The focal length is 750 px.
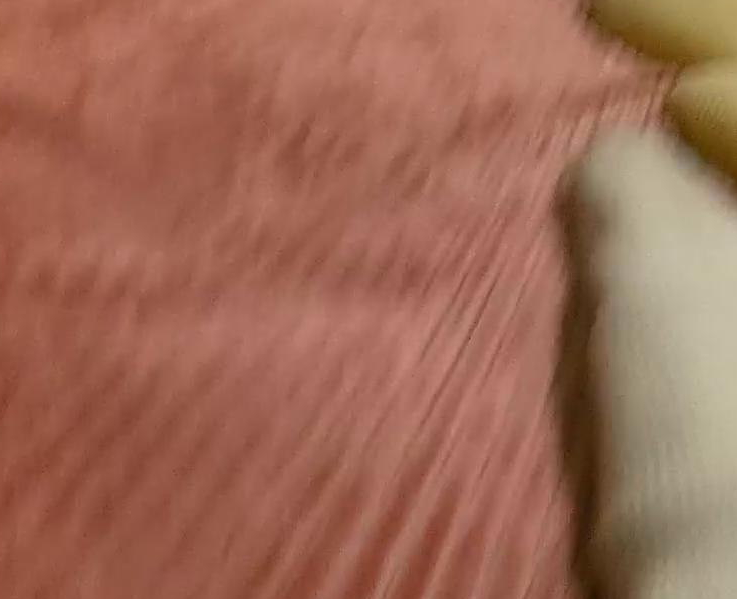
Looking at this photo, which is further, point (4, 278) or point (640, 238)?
point (640, 238)

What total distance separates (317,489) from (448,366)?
3.07 inches

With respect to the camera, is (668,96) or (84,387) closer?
(84,387)

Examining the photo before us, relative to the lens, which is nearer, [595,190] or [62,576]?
[62,576]

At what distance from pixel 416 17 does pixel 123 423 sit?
0.38 metres

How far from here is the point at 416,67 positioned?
443mm

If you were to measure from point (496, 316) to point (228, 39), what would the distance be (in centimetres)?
23.4

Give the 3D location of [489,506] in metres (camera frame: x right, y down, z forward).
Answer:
(0.037, 0.064, 0.226)

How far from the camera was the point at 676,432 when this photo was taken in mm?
213

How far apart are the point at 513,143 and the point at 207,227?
18.5cm

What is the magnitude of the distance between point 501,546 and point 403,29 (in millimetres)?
370

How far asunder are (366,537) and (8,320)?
0.466 ft

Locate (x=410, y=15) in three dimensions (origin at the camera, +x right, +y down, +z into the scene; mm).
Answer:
(22, -201, 503)

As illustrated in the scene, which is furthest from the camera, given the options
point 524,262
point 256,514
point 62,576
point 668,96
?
point 668,96

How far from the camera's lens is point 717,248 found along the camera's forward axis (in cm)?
31.5

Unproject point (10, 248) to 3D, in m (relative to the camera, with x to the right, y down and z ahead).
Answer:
(-0.135, -0.024, 0.261)

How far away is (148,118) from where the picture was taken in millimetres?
342

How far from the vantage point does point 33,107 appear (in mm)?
326

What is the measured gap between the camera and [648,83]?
1.783 feet

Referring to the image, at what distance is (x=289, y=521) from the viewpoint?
0.21 meters

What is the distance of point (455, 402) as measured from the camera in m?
0.26

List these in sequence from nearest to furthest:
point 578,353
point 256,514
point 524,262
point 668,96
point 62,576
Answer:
point 62,576
point 256,514
point 578,353
point 524,262
point 668,96

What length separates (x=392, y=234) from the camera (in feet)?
1.09
